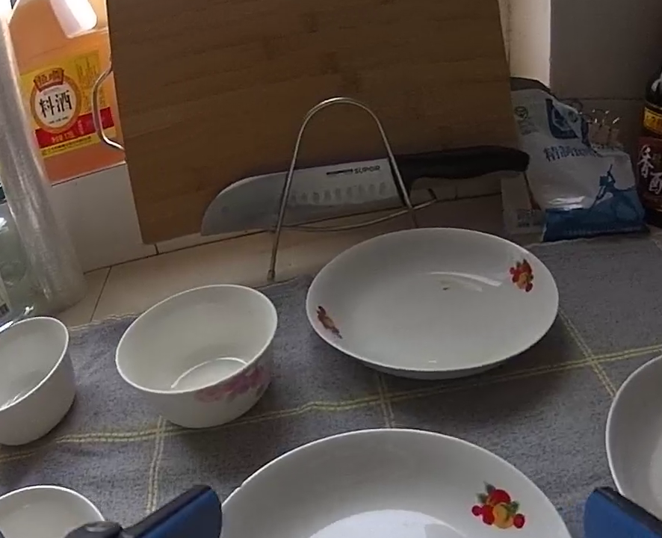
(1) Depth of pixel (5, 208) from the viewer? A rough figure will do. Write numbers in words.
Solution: Forty-eight centimetres
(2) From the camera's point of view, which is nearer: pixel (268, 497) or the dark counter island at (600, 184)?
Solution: Not in frame
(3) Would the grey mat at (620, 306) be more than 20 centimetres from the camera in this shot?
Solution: Yes
